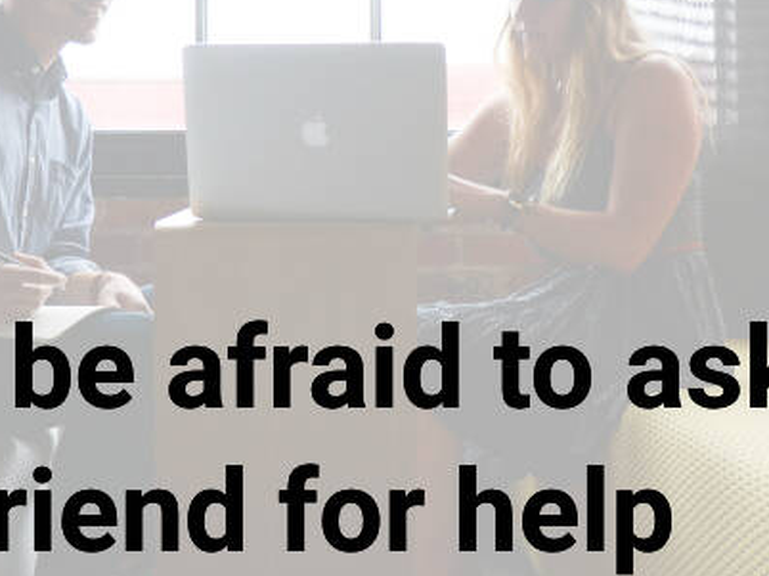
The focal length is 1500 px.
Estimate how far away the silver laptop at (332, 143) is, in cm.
190.5
